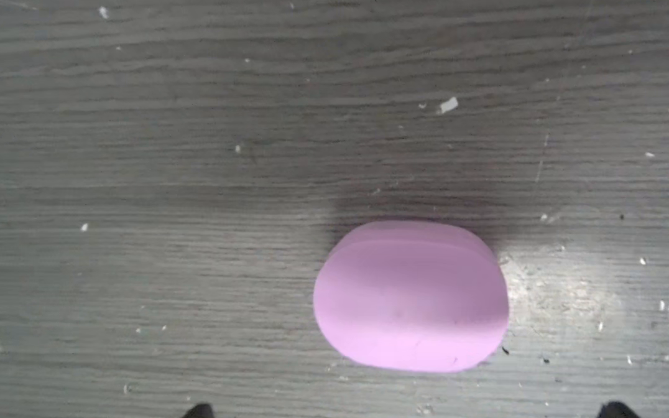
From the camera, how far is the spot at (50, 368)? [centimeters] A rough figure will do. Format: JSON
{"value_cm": 20}

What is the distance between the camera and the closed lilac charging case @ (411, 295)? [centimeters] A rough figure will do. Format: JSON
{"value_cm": 12}

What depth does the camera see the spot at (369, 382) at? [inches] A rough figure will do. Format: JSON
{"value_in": 6}

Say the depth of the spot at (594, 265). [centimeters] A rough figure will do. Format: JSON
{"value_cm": 13}

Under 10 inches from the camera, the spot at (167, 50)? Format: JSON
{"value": true}

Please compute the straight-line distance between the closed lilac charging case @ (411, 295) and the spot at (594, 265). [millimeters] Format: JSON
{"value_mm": 66}

